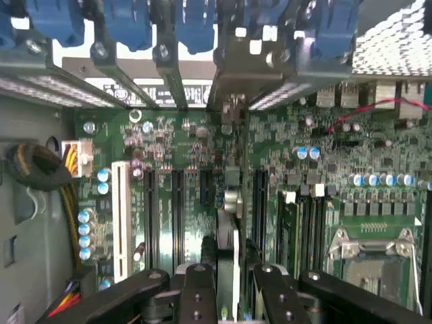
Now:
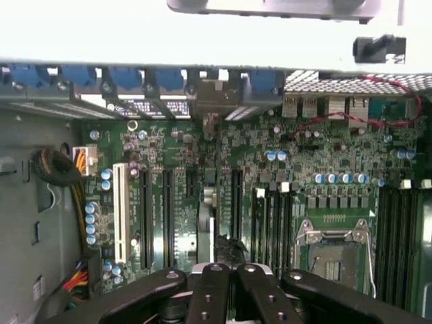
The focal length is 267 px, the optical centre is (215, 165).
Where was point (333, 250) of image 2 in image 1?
[372, 265]
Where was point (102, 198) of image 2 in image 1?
[99, 204]
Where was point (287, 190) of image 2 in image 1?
[322, 193]
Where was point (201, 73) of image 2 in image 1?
[238, 30]
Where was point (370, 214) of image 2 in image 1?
[416, 223]
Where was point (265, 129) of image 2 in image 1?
[294, 121]
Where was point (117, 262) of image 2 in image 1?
[116, 281]
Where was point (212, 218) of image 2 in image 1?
[236, 230]
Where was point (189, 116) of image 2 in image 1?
[204, 105]
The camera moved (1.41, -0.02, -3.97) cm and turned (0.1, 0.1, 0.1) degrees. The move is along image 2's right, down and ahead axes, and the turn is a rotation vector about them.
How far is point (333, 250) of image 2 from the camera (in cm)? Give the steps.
In image 1: (372, 265)
Lens distortion: small
Corrected for the turn = (372, 265) rotated by (-0.1, -0.1, -0.1) degrees = (372, 265)
Shift in x = 372 - 333 = 39 px
Pixels from centre = 372 - 215 = 157 px
Depth = (focal length · move right - pixels from centre · move ahead) / shift = (267 · 1.41 - 157 · (-3.97)) / 39 = (376.47 - (-623.29)) / 39 = 999.76 / 39 = 25.6 cm
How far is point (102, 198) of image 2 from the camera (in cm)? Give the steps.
In image 1: (99, 204)
Lens distortion: small
Corrected for the turn = (99, 204) rotated by (-0.1, -0.1, -0.1) degrees = (98, 205)
Shift in y = 205 - 198 = 7 px, too small to triangulate
Depth by eye ≈ 23.1 cm
